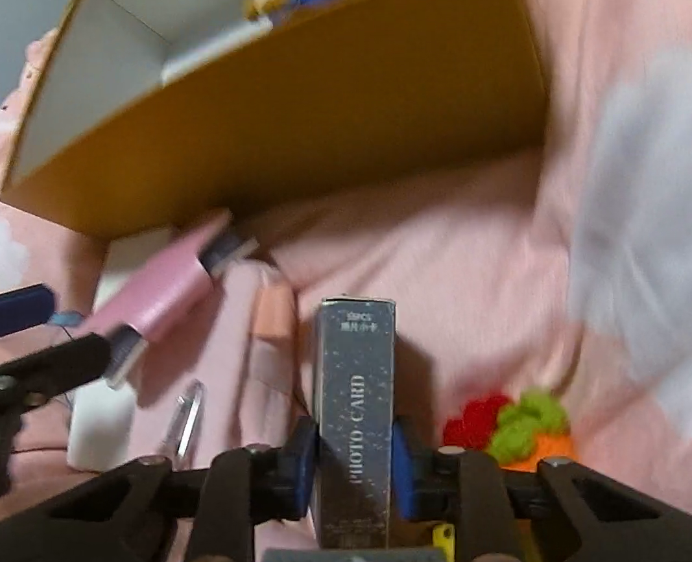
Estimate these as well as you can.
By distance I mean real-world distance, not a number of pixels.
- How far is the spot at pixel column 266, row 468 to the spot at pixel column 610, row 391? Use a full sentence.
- The straight-line distance between the spot at pixel column 266, row 468 and the spot at pixel column 610, row 391 is 10.7 cm.
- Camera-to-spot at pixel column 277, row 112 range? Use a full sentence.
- The range from the camera to the spot at pixel column 277, row 112 is 18.1 cm.
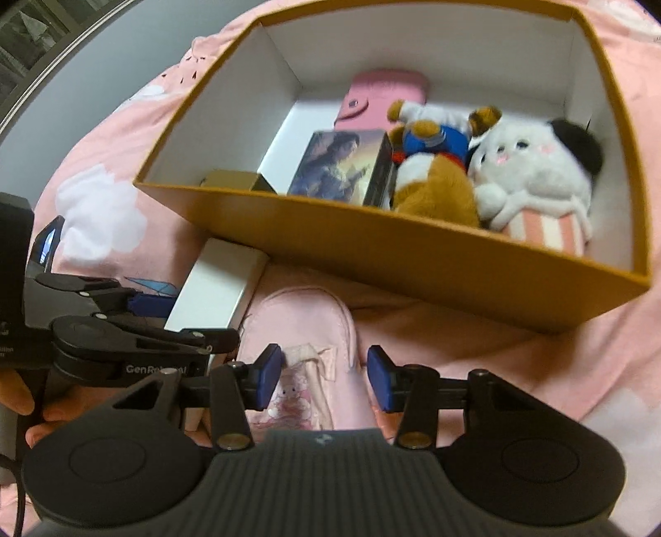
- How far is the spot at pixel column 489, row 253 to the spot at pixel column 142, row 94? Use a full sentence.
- The straight-line distance between the spot at pixel column 489, row 253 and the spot at pixel column 142, row 94 is 61.4 cm.
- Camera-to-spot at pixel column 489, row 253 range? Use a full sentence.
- The range from the camera to the spot at pixel column 489, row 253 is 10.1 cm.
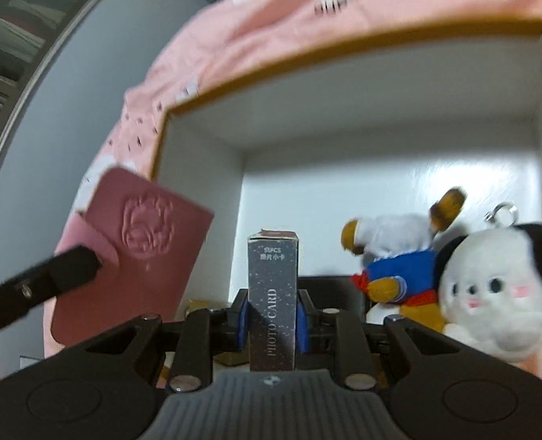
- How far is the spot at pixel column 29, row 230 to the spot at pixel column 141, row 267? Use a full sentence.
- The straight-line distance between the spot at pixel column 29, row 230 and the spot at pixel column 141, row 267 is 129.1 cm.
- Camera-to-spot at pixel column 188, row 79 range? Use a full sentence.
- The range from the camera to the spot at pixel column 188, row 79 is 41.0 cm.
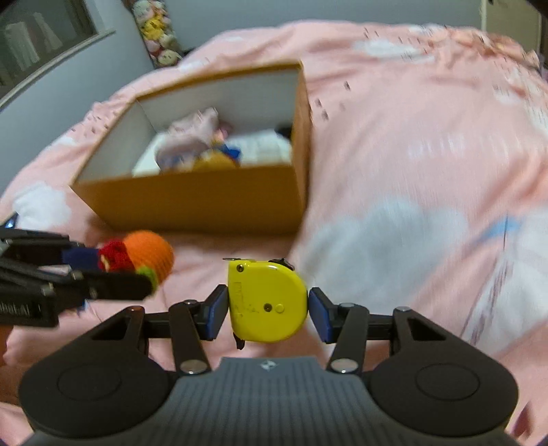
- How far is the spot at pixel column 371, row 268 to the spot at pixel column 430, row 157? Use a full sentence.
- The straight-line distance between the spot at pixel column 371, row 268 and the spot at pixel column 430, row 157 is 9.3 cm.
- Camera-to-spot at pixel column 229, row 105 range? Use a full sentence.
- The range from the camera to the spot at pixel column 229, row 105 is 38.0 cm.
